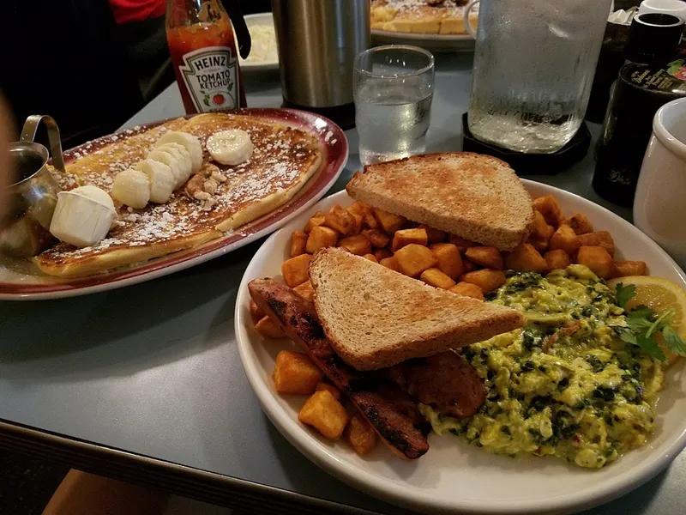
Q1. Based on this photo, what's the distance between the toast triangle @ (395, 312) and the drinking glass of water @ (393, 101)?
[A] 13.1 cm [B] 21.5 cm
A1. [B]

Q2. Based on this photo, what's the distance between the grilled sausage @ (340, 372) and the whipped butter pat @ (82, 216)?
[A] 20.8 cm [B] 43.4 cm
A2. [A]

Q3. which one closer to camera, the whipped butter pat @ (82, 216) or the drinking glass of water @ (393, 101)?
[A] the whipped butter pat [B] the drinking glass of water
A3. [A]

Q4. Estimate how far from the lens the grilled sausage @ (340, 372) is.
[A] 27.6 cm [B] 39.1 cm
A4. [B]

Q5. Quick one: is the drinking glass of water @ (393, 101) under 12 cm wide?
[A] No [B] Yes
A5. [B]

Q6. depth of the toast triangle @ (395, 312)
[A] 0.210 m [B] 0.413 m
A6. [B]

